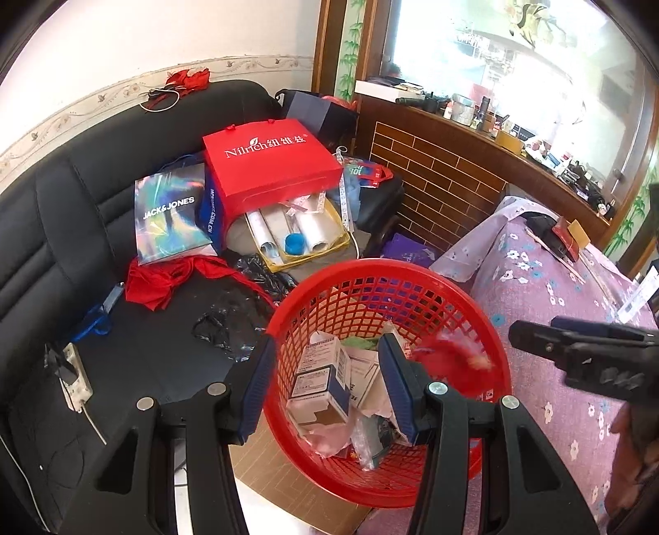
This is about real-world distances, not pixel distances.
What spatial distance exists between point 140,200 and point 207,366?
511 millimetres

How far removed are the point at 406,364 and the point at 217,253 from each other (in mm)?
695

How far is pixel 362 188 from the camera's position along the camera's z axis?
0.860 metres

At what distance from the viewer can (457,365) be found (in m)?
0.210

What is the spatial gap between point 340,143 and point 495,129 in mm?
686

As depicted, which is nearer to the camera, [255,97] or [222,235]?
[222,235]

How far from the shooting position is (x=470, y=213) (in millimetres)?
863

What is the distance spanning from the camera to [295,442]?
0.419 ft

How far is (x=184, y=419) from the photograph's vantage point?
0.205 ft

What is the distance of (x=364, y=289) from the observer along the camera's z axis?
9.71 inches

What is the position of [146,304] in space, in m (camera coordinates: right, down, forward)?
(-0.489, 0.081, 0.549)

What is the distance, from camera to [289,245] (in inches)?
25.44

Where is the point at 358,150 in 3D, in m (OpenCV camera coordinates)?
(0.145, -0.583, 1.089)

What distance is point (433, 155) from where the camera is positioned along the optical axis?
2.776ft

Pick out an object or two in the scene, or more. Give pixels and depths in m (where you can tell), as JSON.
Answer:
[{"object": "black sofa", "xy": [62, 247]}, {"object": "blurred red wrapper", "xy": [449, 358]}, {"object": "brick-patterned counter", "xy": [445, 185], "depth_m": 0.882}, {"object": "shiny shopping bag", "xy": [169, 214], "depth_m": 0.574}, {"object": "red gift bag", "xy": [272, 165], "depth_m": 0.640}, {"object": "red mesh basket", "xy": [363, 288]}]

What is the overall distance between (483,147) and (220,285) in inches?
38.36

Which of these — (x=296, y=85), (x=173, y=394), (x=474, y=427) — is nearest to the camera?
(x=474, y=427)

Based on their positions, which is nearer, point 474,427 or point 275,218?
point 474,427
